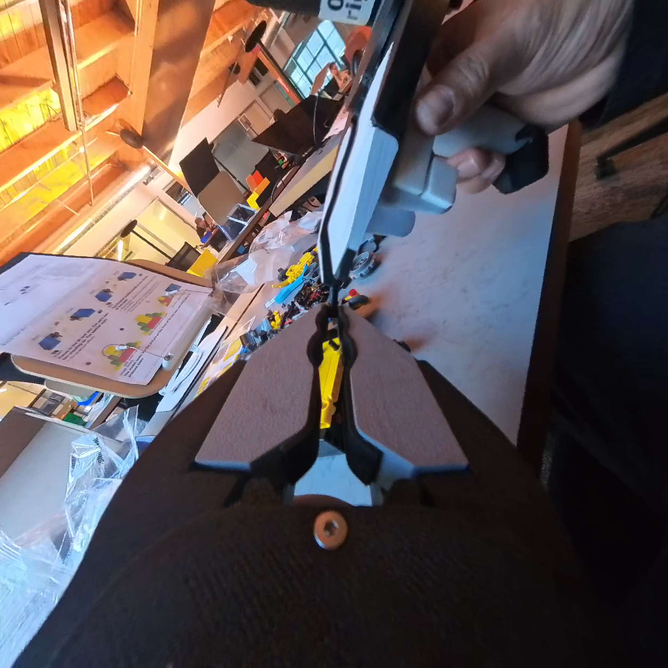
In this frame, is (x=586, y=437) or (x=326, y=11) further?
(x=586, y=437)

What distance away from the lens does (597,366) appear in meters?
0.22

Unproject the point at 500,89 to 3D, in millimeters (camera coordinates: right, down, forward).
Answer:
(82, -121, 138)

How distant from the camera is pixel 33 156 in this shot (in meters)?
3.92

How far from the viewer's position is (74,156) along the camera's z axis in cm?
470.1

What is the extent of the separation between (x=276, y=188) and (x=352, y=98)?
221.5 centimetres

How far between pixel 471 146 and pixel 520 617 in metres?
0.20

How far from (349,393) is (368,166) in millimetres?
98

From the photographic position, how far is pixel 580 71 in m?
0.13

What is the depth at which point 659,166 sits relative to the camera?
875 mm

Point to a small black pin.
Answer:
(333, 302)

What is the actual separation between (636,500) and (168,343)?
25.84 inches

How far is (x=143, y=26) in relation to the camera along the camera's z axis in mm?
3735

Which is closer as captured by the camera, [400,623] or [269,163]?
[400,623]

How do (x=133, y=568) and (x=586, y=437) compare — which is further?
(x=586, y=437)

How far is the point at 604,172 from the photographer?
0.99 m

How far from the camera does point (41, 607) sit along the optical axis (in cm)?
25.4

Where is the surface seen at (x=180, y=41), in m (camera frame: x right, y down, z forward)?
(-2.162, -4.120, 3.944)
